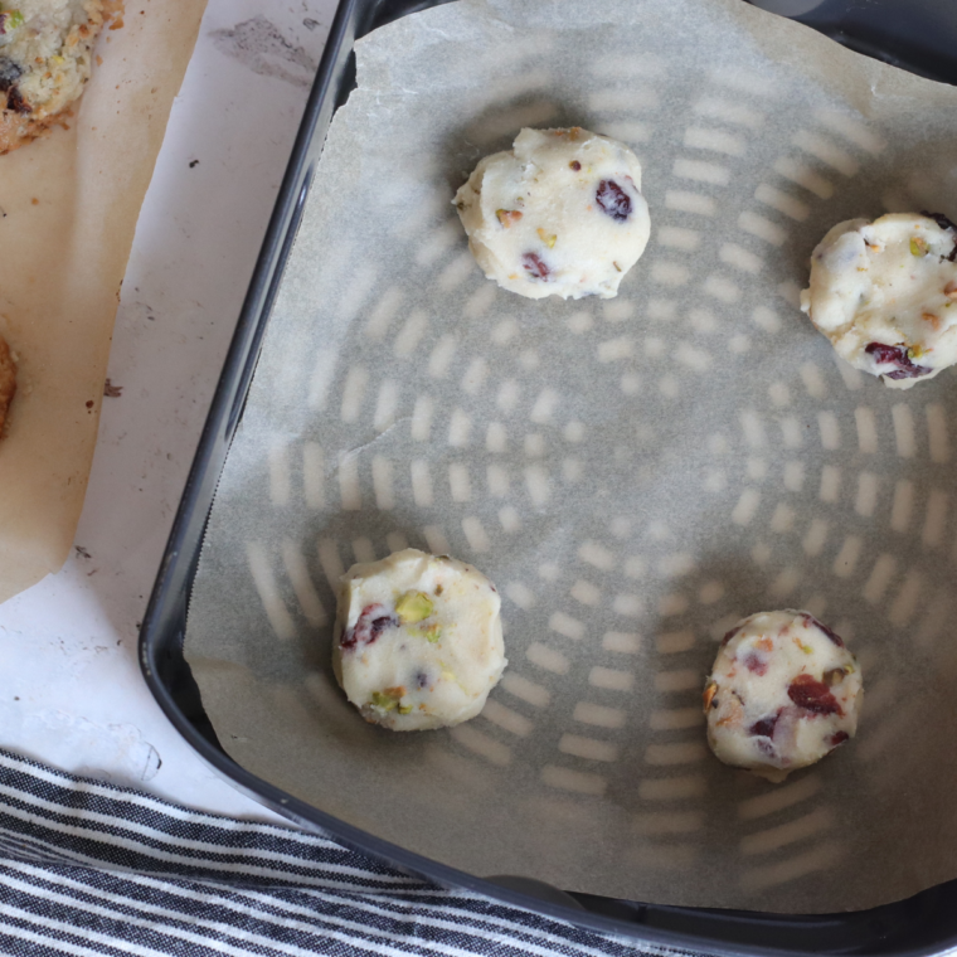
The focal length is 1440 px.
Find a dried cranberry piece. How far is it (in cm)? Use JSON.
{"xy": [895, 360], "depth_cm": 37.0}
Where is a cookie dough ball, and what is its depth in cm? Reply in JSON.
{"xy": [555, 214], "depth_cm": 36.6}
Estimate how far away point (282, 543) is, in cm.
36.2
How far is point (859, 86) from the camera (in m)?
0.36
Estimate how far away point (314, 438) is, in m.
0.36
